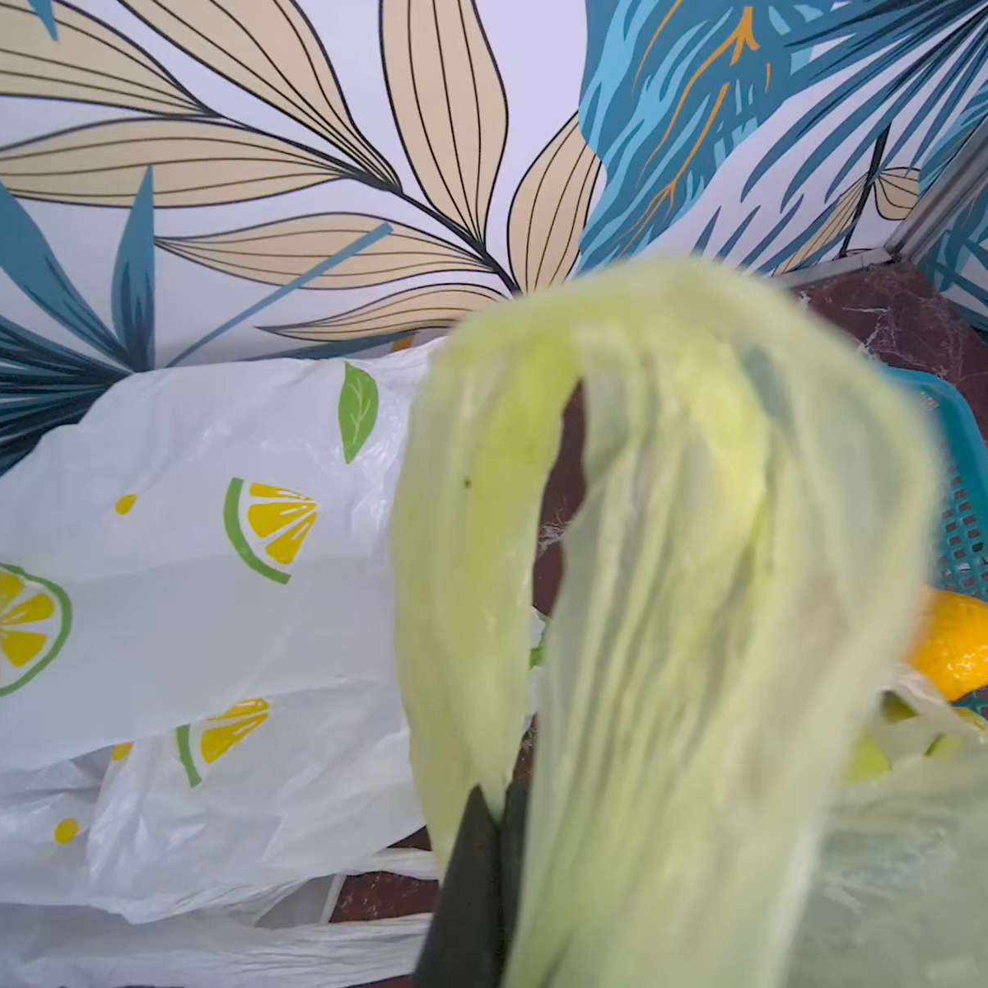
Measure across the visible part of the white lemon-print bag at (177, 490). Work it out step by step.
Real size ≈ 16.7 cm
Edge pixels: (149, 372), (226, 695)
Size in the image = sqrt((226 - 149)^2 + (695 - 372)^2) = 332 px
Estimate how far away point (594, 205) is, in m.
0.487
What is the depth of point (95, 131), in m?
0.301
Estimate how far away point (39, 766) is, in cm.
25.1
